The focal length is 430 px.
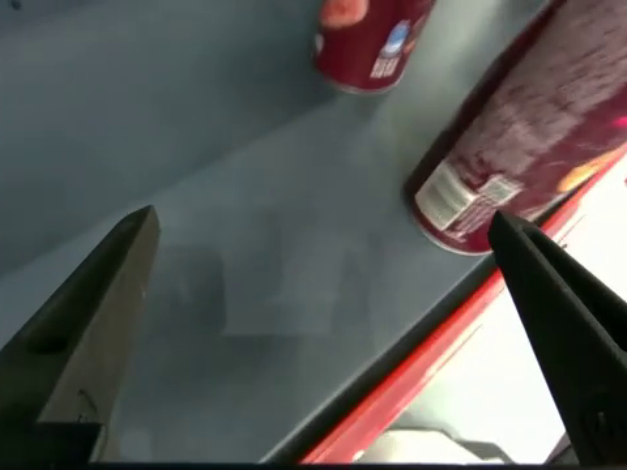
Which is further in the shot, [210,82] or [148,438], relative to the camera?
[210,82]

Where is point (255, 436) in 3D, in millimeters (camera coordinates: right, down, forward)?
(-24, 83, 173)

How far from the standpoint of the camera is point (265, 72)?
276 millimetres

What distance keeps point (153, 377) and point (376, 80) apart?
0.703ft

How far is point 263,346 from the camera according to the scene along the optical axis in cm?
19.2

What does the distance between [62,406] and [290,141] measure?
0.667ft

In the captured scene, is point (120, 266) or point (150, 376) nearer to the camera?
point (120, 266)

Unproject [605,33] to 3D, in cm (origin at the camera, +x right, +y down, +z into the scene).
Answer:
(8.9, -6.2, 13.5)

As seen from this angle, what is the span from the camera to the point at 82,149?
0.22m

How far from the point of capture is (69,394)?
7.1 centimetres

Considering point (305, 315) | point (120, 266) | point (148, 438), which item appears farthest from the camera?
point (305, 315)

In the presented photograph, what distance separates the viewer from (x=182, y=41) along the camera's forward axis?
27.8cm

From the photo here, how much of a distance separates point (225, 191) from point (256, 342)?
8.3 cm

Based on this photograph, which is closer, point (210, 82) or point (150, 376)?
point (150, 376)

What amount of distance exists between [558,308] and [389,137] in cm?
18.7

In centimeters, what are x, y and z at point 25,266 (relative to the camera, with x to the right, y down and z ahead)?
(-13.1, 1.5, 18.9)

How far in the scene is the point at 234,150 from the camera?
0.793 feet

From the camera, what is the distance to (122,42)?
26.7 cm

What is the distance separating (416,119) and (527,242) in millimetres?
185

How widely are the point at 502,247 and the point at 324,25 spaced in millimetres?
180

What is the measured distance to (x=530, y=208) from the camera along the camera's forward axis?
20.0cm

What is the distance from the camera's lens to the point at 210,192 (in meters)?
0.23

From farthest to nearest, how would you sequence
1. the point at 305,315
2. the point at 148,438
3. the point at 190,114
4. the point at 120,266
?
the point at 190,114 → the point at 305,315 → the point at 148,438 → the point at 120,266
